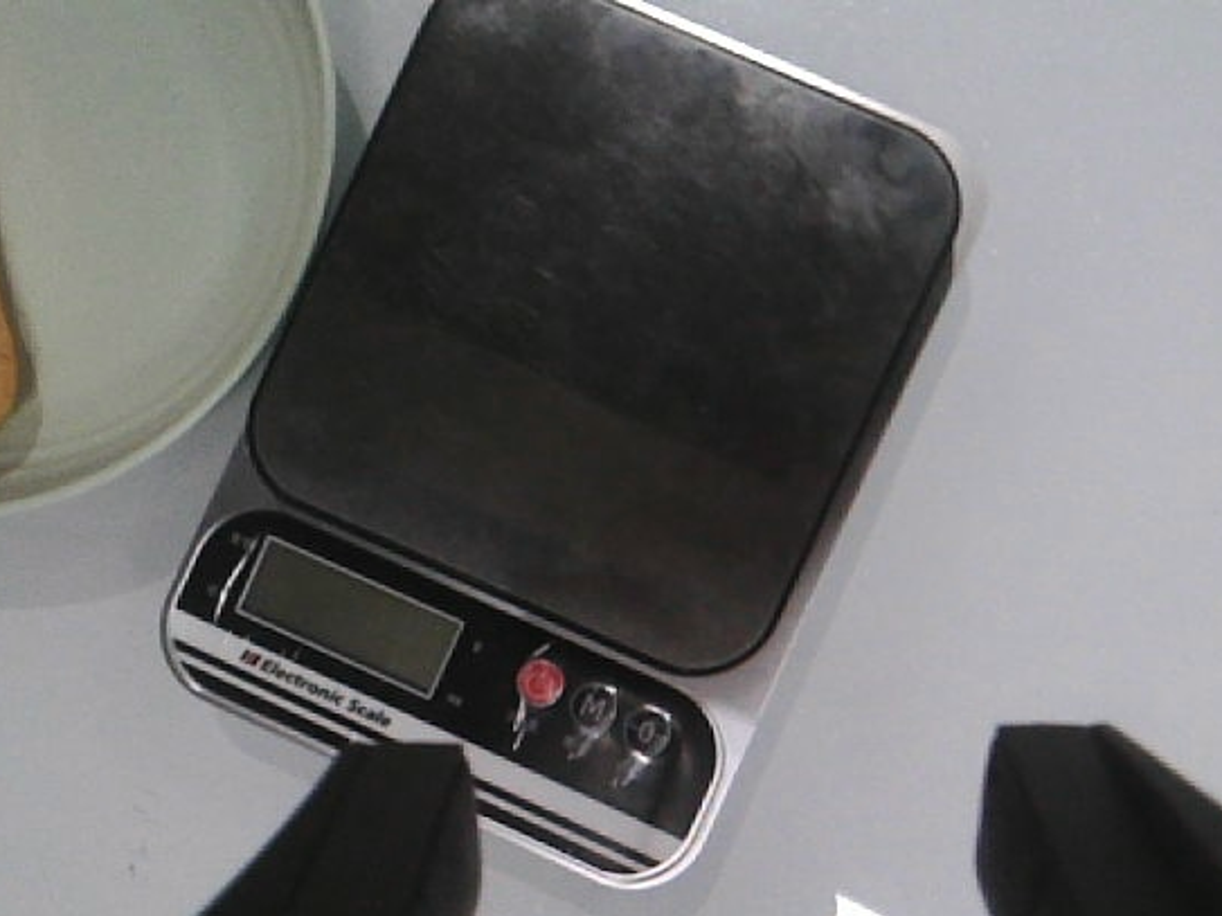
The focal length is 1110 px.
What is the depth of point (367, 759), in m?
0.12
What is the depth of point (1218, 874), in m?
0.09
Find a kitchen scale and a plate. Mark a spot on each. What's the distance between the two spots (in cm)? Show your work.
Kitchen scale: pixel (622, 293), depth ≈ 26.5 cm
Plate: pixel (160, 129), depth ≈ 30.2 cm
Difference in the image plane ≈ 13.7 cm
Depth difference = 30.2 − 26.5 = 3.7 cm
Distance = √(difference in the image plane² + depth difference²) = √(13.7² + 3.7²) = 14.2 cm
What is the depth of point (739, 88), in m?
0.27
